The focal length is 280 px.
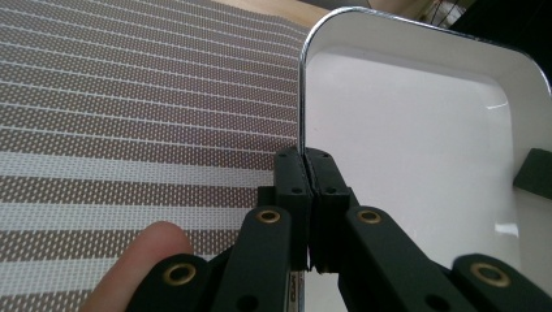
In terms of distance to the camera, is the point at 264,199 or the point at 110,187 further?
the point at 110,187

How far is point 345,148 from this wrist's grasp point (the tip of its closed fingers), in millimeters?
43

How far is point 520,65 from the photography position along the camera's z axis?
0.556 ft

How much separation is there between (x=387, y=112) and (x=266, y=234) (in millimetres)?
127

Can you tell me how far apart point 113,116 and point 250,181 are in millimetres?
79

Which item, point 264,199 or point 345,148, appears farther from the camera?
point 345,148

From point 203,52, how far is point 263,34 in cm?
5.9

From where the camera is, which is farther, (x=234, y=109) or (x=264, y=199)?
(x=234, y=109)

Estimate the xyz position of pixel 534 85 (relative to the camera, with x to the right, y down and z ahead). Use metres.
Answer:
(0.150, -0.042, 0.163)

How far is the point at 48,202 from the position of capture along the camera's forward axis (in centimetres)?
11.7

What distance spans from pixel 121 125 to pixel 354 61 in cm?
13.4

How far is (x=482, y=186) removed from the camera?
159 millimetres

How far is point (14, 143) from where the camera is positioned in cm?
12.3

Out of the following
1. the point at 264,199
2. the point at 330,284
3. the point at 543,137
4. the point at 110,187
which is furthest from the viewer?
the point at 543,137

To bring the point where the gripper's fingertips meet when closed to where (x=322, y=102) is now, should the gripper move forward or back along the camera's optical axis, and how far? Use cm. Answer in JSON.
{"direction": "forward", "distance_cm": 4.0}

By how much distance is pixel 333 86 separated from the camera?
0.525ft

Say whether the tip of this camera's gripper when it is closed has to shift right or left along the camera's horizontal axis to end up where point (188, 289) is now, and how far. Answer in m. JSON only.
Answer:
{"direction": "left", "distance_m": 0.026}

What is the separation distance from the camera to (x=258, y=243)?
0.061 metres

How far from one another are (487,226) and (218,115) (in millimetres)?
161

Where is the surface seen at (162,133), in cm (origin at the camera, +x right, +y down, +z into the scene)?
(-6.1, -1.2, 15.1)

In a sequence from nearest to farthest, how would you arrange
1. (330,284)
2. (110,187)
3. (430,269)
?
(430,269)
(330,284)
(110,187)

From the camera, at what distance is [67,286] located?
0.345 feet

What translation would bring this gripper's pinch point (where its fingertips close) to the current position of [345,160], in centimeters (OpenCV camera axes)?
(2.5, -0.5, 2.9)

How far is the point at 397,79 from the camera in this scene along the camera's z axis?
0.563 ft

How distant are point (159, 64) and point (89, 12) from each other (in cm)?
5.5

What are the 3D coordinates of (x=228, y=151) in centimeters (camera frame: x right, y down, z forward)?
(-2.7, -0.3, 16.0)

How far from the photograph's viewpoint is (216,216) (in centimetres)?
13.9
